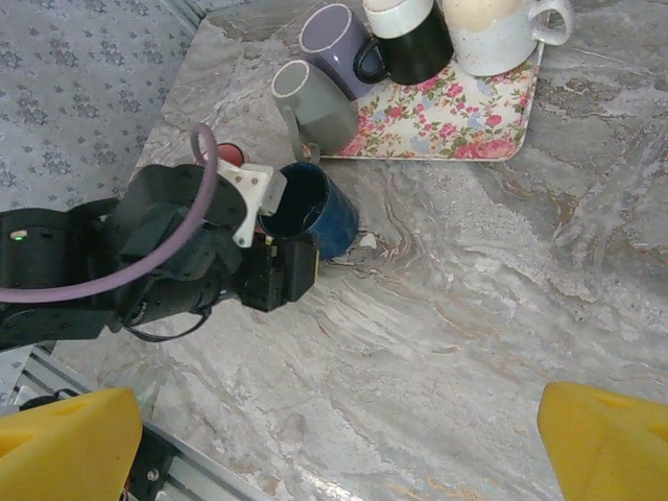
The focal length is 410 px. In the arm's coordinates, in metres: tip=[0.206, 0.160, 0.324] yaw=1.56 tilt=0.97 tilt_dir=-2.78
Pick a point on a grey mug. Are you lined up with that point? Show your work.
Grey mug: pixel (316, 110)
Going straight down, the gripper lands at: (511, 426)
Error right in the image ≈ -0.139 m
Error up in the image ≈ 0.341 m
Image right, in the arm's axes = (cos(yaw), sin(yaw)) = (cos(1.56), sin(1.56)) = (0.011, 1.000)
Image up, in the arm's axes = (-sin(yaw), cos(yaw)) = (-1.000, 0.011)
Move = error right × image right + error up × image up = -0.139 × (0.011, 1.000) + 0.341 × (-1.000, 0.011) = (-0.343, -0.135) m
Goal = tip + move = (0.206, 0.160) + (-0.343, -0.135) = (-0.137, 0.025) m
Length of the move = √((-0.343)² + (-0.135)²) = 0.369 m
Lined up (within 0.02 m)? 0.369 ≥ 0.02, so no
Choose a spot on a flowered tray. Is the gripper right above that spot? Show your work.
Flowered tray: pixel (457, 115)
Going straight down, the gripper lands at: (511, 426)
Error right in the image ≈ 0.005 m, after correcting for the viewing angle (in raw pixels, the point is left of the landing spot)
Error up in the image ≈ 0.326 m
Image right, in the arm's axes = (cos(yaw), sin(yaw)) = (cos(1.56), sin(1.56)) = (0.011, 1.000)
Image up, in the arm's axes = (-sin(yaw), cos(yaw)) = (-1.000, 0.011)
Move = error right × image right + error up × image up = 0.005 × (0.011, 1.000) + 0.326 × (-1.000, 0.011) = (-0.326, 0.009) m
Goal = tip + move = (0.206, 0.160) + (-0.326, 0.009) = (-0.120, 0.169) m
Length of the move = √((-0.326)² + 0.009²) = 0.326 m
Lined up (within 0.02 m)? 0.326 ≥ 0.02, so no
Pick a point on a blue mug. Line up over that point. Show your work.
Blue mug: pixel (314, 193)
Going straight down, the gripper lands at: (511, 426)
Error right in the image ≈ -0.166 m
Error up in the image ≈ 0.258 m
Image right, in the arm's axes = (cos(yaw), sin(yaw)) = (cos(1.56), sin(1.56)) = (0.011, 1.000)
Image up, in the arm's axes = (-sin(yaw), cos(yaw)) = (-1.000, 0.011)
Move = error right × image right + error up × image up = -0.166 × (0.011, 1.000) + 0.258 × (-1.000, 0.011) = (-0.260, -0.163) m
Goal = tip + move = (0.206, 0.160) + (-0.260, -0.163) = (-0.054, -0.003) m
Length of the move = √((-0.260)² + (-0.163)²) = 0.307 m
Lined up already (within 0.02 m)? 0.307 ≥ 0.02, so no
